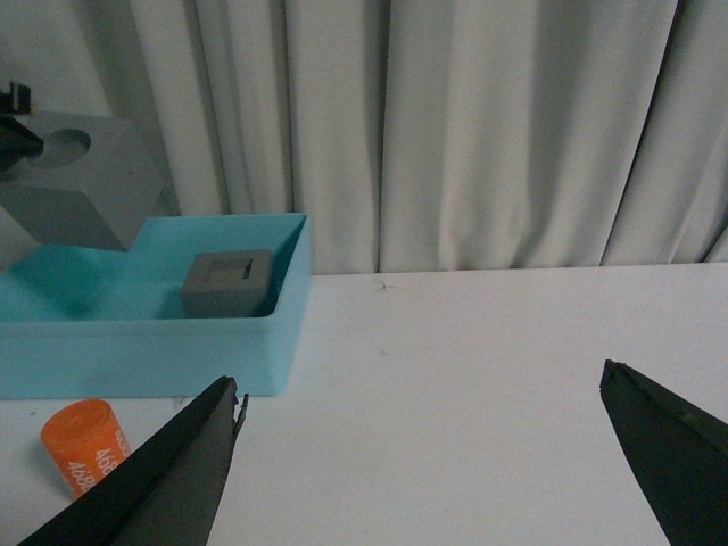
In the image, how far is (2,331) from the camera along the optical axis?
409 millimetres

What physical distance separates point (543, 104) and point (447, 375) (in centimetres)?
34.3

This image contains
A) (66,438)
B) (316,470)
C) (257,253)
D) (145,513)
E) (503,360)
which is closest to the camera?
(145,513)

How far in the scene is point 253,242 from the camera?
0.610 metres

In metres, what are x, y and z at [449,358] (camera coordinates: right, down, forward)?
(0.095, 0.090, 0.506)

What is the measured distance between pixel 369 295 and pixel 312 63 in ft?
0.969

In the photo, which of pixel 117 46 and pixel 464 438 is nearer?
pixel 464 438

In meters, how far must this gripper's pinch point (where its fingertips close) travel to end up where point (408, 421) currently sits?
0.351

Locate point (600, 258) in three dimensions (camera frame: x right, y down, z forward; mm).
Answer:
(343, -29, 657)

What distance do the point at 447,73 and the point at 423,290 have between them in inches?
10.85

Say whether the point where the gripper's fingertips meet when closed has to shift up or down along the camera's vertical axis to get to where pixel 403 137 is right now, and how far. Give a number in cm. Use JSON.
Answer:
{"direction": "up", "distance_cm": 19.2}

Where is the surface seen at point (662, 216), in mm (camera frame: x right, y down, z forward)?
(407, -84, 614)

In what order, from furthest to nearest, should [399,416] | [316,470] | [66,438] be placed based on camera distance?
[399,416] > [316,470] > [66,438]

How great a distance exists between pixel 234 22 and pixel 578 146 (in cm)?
42.0

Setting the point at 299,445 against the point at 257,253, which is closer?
the point at 299,445

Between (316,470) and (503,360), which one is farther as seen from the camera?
(503,360)

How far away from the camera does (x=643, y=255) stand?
65.7 centimetres

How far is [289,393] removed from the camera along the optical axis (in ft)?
1.532

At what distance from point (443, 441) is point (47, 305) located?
484mm

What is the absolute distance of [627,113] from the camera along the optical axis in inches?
20.68

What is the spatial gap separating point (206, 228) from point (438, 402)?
0.374m

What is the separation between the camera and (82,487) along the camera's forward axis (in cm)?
34.9

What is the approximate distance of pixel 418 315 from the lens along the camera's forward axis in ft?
1.890

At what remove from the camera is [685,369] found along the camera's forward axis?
0.482 m

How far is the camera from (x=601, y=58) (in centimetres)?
49.4

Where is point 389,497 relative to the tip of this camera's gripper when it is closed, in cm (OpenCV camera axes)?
(1.2, 15.4, 26.2)

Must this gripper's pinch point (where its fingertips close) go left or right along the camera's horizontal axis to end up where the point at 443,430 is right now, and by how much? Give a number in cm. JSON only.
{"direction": "right", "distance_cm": 6.5}
